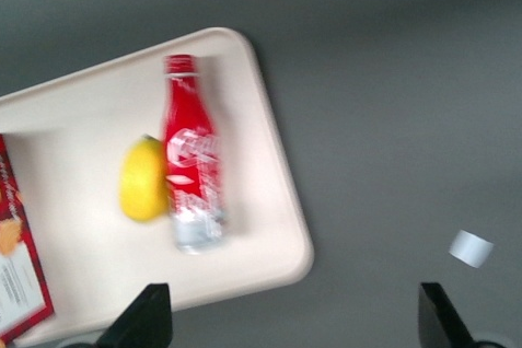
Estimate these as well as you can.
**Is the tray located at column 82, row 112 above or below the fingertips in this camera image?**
Above.

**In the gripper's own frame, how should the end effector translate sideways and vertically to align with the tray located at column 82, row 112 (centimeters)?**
Left: 24.5 centimeters; up: 5.1 centimeters.

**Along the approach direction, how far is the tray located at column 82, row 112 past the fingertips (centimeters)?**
30.5 centimeters.

